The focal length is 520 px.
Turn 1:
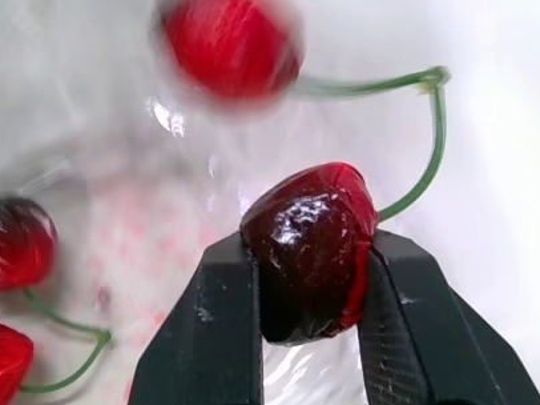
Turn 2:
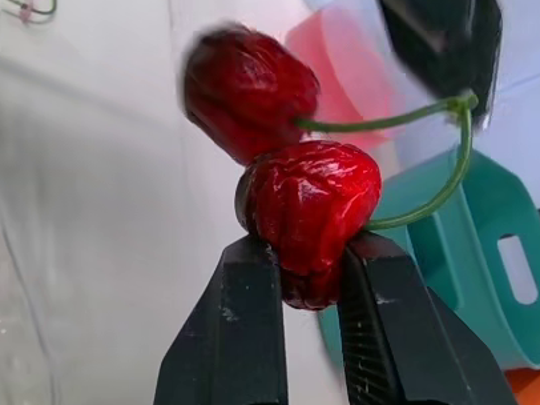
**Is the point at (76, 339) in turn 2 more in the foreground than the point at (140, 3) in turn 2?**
yes

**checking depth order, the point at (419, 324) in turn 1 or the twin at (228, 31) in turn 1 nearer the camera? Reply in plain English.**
It's the point at (419, 324) in turn 1.

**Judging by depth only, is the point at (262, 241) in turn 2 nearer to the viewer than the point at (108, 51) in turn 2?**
yes

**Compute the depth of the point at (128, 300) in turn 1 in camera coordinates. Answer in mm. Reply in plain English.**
The camera is 182 millimeters from the point at (128, 300) in turn 1.

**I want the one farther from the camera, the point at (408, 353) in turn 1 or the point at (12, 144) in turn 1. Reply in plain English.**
The point at (12, 144) in turn 1 lies farther out.

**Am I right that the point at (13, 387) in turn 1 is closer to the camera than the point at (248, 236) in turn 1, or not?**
no

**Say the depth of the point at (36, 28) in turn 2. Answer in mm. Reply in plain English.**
Estimated at 302 millimeters.

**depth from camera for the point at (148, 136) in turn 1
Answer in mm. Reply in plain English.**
It's about 201 millimeters away.

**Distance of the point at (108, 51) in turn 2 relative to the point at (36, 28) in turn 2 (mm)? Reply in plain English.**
I get 51 millimeters.

